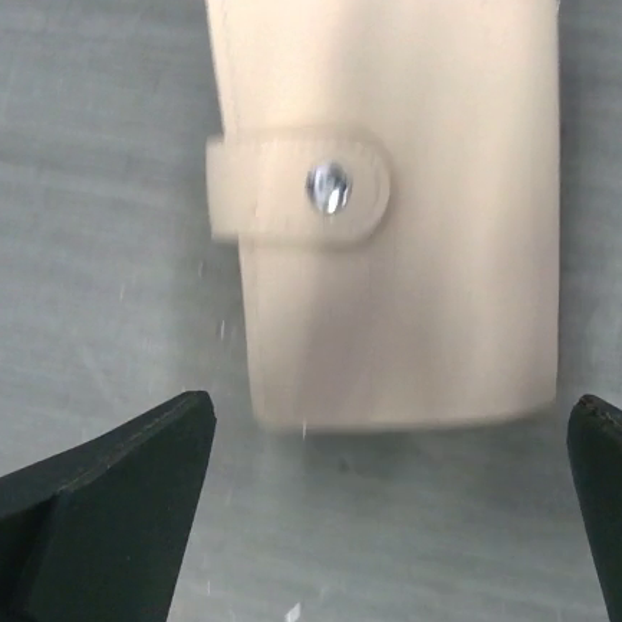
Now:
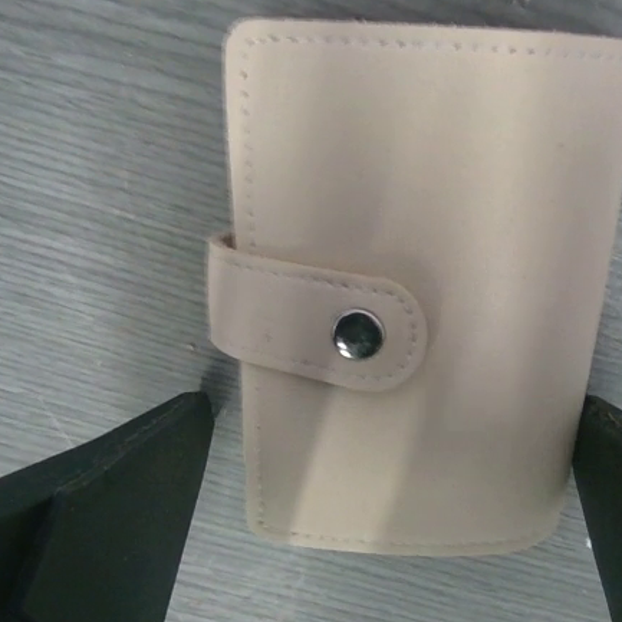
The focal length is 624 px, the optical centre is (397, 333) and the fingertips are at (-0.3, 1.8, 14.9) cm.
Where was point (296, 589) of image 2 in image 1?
[314, 518]
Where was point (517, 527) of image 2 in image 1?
[517, 402]
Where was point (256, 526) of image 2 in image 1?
[264, 418]
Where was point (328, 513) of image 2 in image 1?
[325, 393]
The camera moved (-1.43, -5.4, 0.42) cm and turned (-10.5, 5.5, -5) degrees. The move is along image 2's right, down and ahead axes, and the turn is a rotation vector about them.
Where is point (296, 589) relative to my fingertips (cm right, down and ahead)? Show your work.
In image 1: (314, 518)
Lens distortion: small
Corrected for the turn = (314, 518) rotated by (10.5, -5.5, 5) degrees = (245, 391)
Disparity in y = 391 - 589 = -198 px
Pixels from centre = 391 - 333 = 58 px
Depth = (focal length × move down - pixels from centre × move ahead) / disparity = (624 × (-5.4) - 58 × 0.42) / (-198) = (-3369.6 - 24.36) / (-198) = -3393.96 / (-198) = 17.1 cm
Right of the camera = (x - centre x) × depth / focal length = (296 - 397) × 17.1 / 624 = -2.8 cm
Down from the camera = (y - centre y) × depth / focal length = (589 - 333) × 17.1 / 624 = 7.0 cm
Offset = (right, down, depth) - fingertips = (-2.8, 7.0, 17.1) - (-0.3, 1.8, 14.9) = (-2.5, 5.2, 2.2) cm
Between the fingers? no
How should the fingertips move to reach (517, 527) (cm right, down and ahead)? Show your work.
In image 1: (517, 402)
Lens distortion: small
Corrected for the turn = (517, 402) rotated by (10.5, -5.5, 5) degrees = (454, 295)
Disparity in y = 295 - 527 = -232 px
Pixels from centre = 295 - 333 = -38 px
Depth = (focal length × move down - pixels from centre × move ahead) / disparity = (624 × (-5.4) - (-38) × 0.42) / (-232) = (-3369.6 - (-15.96)) / (-232) = -3353.64 / (-232) = 14.5 cm
Right of the camera = (x - centre x) × depth / focal length = (517 - 397) × 14.5 / 624 = 2.8 cm
Down from the camera = (y - centre y) × depth / focal length = (527 - 333) × 14.5 / 624 = 4.5 cm
Offset = (right, down, depth) - fingertips = (2.8, 4.5, 14.5) - (-0.3, 1.8, 14.9) = (3.1, 2.7, -0.4) cm
Between the fingers? maybe
